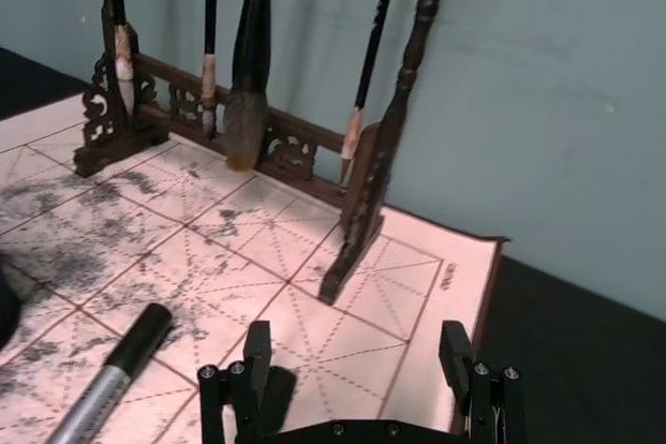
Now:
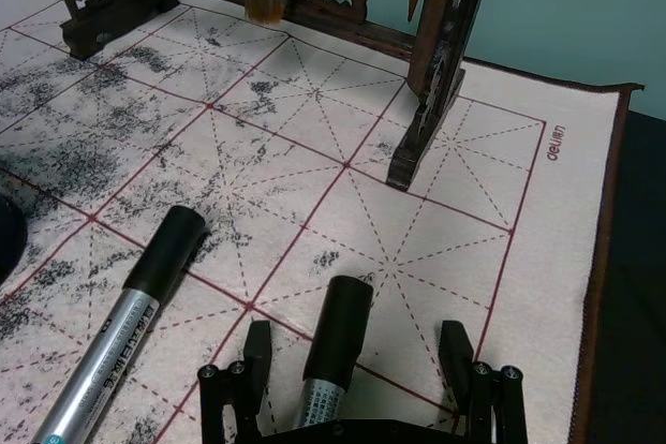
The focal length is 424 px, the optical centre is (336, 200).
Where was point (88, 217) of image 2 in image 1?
[76, 307]
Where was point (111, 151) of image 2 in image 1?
[100, 255]
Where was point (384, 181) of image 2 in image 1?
[315, 297]
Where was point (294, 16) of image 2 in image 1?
[261, 168]
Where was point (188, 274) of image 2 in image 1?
[153, 359]
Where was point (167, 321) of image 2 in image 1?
[132, 396]
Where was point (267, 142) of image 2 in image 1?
[228, 258]
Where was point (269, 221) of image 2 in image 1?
[223, 321]
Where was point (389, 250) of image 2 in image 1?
[314, 350]
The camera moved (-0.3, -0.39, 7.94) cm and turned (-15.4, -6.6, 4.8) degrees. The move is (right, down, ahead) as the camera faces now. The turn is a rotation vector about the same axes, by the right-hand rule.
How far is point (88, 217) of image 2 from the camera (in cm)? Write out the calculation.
Same point in image 1: (76, 307)
Lens distortion: small
Without the rotation = (76, 307) rotated by (15.4, 6.6, -4.8) degrees = (151, 205)
Shift in x = 151 − 88 = 63 px
Pixels from centre = 151 − 336 = -185 px
Depth = (focal length × move right − pixels from centre × move ahead) ÷ shift = (424 × (-0.3) − (-185) × 7.94) ÷ 63 = (-127.2 − (-1468.9)) ÷ 63 = 1341.7 ÷ 63 = 21.3 cm
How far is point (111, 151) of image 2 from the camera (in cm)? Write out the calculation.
Same point in image 1: (100, 255)
Lens distortion: small
Without the rotation = (100, 255) rotated by (15.4, 6.6, -4.8) degrees = (162, 157)
Shift in x = 162 − 111 = 51 px
Pixels from centre = 162 − 336 = -174 px
Depth = (focal length × move right − pixels from centre × move ahead) ÷ shift = (424 × (-0.3) − (-174) × 7.94) ÷ 51 = (-127.2 − (-1381.56)) ÷ 51 = 1254.36 ÷ 51 = 24.6 cm
